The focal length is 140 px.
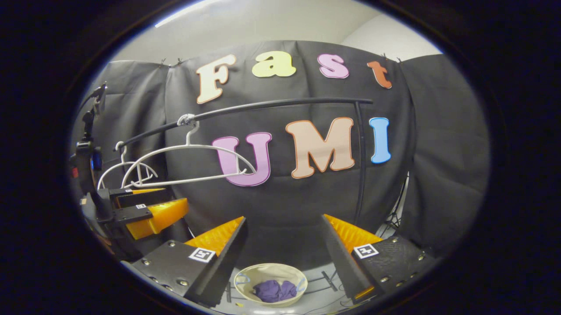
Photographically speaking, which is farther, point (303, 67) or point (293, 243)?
point (293, 243)

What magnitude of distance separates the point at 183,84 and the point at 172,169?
1.899ft

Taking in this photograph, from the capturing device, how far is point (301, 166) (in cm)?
65.5

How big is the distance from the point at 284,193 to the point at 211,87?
75.3cm

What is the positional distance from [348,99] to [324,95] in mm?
364

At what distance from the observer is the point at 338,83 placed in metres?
0.617

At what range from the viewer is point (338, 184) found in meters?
0.685

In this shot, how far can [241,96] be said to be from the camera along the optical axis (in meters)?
0.612

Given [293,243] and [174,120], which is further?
[293,243]

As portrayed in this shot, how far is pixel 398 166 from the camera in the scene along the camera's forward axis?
0.692 meters

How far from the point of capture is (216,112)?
290 mm

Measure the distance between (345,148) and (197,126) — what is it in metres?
0.638

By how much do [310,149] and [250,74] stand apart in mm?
552

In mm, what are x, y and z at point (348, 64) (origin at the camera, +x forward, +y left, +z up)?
(601, -419, 689)

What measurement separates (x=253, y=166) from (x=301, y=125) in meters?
0.313

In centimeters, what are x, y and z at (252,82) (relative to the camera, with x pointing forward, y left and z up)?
(60.7, 14.9, 45.7)

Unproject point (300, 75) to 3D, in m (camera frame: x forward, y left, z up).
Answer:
(0.603, -0.096, 0.507)

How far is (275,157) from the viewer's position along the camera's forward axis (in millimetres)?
651

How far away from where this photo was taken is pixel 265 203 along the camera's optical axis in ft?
2.240

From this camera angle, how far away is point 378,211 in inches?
30.28
